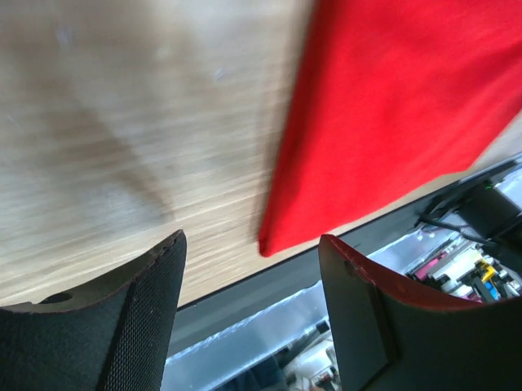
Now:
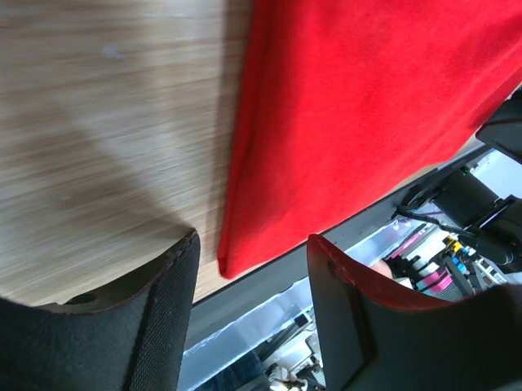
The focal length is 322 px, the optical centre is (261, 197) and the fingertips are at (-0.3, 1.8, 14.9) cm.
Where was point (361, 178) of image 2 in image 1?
[381, 177]
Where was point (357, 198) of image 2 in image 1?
[379, 194]
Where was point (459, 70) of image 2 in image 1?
[462, 88]
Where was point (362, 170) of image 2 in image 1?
[381, 169]
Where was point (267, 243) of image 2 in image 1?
[301, 227]
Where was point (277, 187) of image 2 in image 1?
[308, 178]
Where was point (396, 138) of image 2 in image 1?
[410, 142]
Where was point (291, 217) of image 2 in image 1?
[321, 205]
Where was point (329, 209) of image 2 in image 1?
[353, 203]
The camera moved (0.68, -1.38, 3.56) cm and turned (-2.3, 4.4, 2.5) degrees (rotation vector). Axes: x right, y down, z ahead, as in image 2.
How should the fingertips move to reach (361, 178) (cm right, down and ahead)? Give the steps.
Match in image 1: (381, 177)
Lens distortion: small
Corrected for the turn = (381, 177) rotated by (2.3, -4.4, -2.5) degrees = (353, 160)
Parallax in y = 160 - 178 = -18 px
Pixels from centre = 160 - 197 = -37 px
Depth = (focal length * move down - pixels from centre * move ahead) / parallax = (322 * (-1.38) - (-37) * 3.56) / (-18) = (-444.36 - (-131.72)) / (-18) = -312.64 / (-18) = 17.4 cm
Right of the camera = (x - centre x) * depth / focal length = (361 - 261) * 17.4 / 322 = 5.4 cm
Down from the camera = (y - centre y) * depth / focal length = (178 - 197) * 17.4 / 322 = -1.0 cm
Offset = (right, down, depth) - fingertips = (5.4, -1.0, 17.4) - (-0.3, 1.8, 14.9) = (5.7, -2.8, 2.5) cm
Between the fingers? no
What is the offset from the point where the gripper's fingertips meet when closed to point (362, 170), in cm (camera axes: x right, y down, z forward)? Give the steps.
Match in image 1: (381, 169)
Lens distortion: small
Corrected for the turn = (381, 169) rotated by (2.3, -4.4, -2.5) degrees = (352, 152)
Parallax in y = 152 - 170 = -18 px
Pixels from centre = 152 - 197 = -45 px
Depth = (focal length * move down - pixels from centre * move ahead) / parallax = (322 * (-1.38) - (-45) * 3.56) / (-18) = (-444.36 - (-160.2)) / (-18) = -284.16 / (-18) = 15.8 cm
Right of the camera = (x - centre x) * depth / focal length = (362 - 261) * 15.8 / 322 = 5.0 cm
Down from the camera = (y - centre y) * depth / focal length = (170 - 197) * 15.8 / 322 = -1.3 cm
Offset = (right, down, depth) - fingertips = (5.0, -1.3, 15.8) - (-0.3, 1.8, 14.9) = (5.3, -3.1, 0.9) cm
Between the fingers? no
